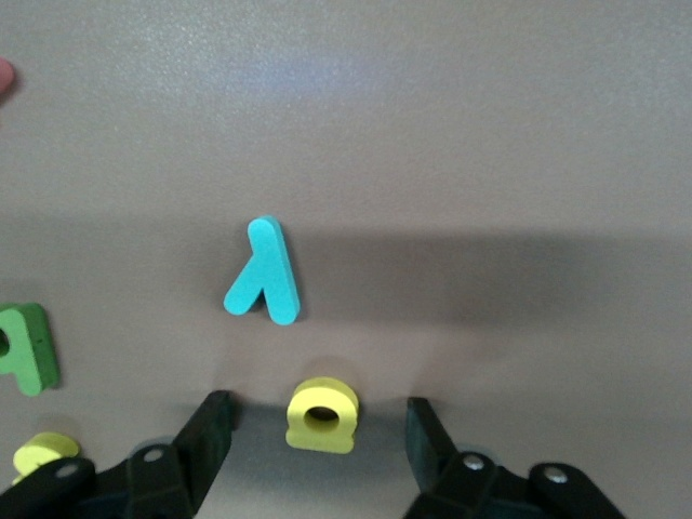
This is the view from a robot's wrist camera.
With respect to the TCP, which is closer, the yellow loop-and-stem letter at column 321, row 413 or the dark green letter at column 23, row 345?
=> The yellow loop-and-stem letter
